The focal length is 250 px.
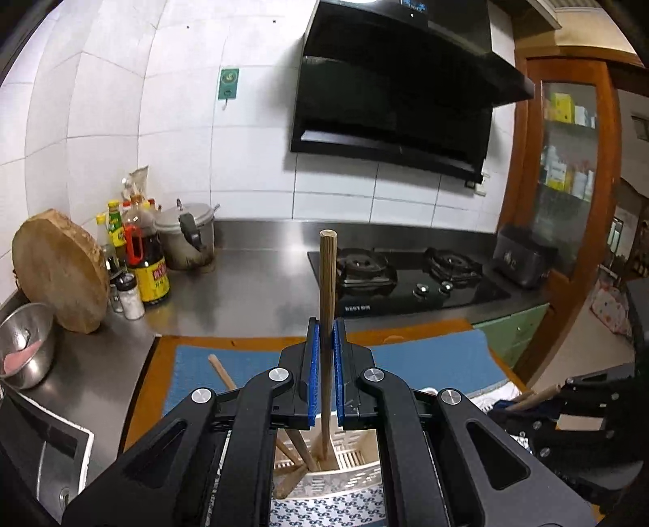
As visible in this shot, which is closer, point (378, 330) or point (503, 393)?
point (503, 393)

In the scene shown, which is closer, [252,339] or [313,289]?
[252,339]

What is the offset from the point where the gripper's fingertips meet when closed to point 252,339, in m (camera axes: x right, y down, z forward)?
(-0.159, 0.130, 0.371)

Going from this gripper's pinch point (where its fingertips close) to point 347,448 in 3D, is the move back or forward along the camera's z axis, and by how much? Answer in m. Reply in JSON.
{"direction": "forward", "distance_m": 0.130}

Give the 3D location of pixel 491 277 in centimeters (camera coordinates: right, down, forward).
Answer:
(73.9, 6.7, 95.1)

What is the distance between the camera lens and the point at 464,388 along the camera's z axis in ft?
1.277

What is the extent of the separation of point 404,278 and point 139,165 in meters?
1.113

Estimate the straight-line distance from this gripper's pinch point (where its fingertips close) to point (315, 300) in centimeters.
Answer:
56.5

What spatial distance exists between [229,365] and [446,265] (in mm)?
851

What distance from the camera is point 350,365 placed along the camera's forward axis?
0.091m

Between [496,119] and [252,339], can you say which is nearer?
[252,339]

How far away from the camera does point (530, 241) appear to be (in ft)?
2.656

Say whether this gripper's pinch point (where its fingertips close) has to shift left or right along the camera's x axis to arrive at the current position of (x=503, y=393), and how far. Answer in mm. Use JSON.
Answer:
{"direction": "right", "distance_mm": 362}

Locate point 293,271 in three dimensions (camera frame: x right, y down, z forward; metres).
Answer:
(-0.111, 0.031, 0.836)

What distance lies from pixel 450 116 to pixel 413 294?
2.452 ft

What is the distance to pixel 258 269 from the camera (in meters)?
0.816

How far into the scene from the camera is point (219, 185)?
852 mm

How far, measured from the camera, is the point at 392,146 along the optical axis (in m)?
0.882

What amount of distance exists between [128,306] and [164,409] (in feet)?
1.037

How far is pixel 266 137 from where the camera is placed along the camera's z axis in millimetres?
816

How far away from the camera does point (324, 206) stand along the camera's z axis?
98.1cm

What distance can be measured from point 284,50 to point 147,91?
21.94 inches

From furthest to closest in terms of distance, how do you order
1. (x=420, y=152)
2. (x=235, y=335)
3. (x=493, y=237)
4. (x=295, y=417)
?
1. (x=493, y=237)
2. (x=420, y=152)
3. (x=235, y=335)
4. (x=295, y=417)

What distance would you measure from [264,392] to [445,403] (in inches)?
2.30

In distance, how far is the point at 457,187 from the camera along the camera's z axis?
1.068m

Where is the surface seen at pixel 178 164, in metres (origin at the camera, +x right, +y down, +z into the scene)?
(-0.562, -0.368, 0.775)

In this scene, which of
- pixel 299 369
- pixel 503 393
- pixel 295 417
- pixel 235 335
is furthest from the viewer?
pixel 235 335
